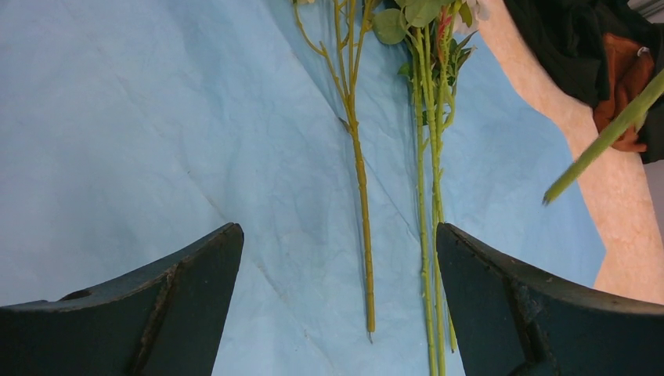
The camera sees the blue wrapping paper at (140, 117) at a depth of 224 millimeters.
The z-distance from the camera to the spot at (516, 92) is 446 millimeters.
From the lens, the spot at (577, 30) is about 471 millimeters away.
